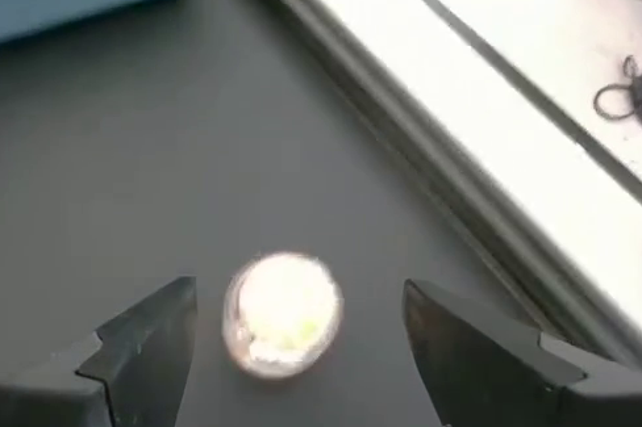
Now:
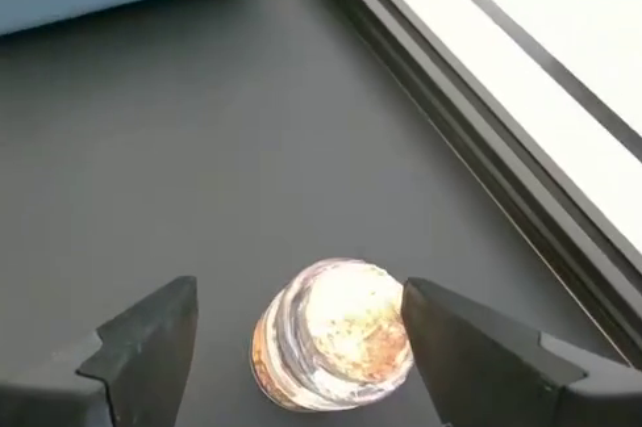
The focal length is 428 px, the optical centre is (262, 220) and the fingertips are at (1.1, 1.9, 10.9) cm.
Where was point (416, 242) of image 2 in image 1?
[359, 231]
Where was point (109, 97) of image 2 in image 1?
[66, 109]
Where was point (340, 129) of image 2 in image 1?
[283, 128]
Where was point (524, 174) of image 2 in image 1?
[448, 169]
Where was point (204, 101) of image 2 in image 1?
[156, 107]
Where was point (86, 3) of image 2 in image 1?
[41, 20]
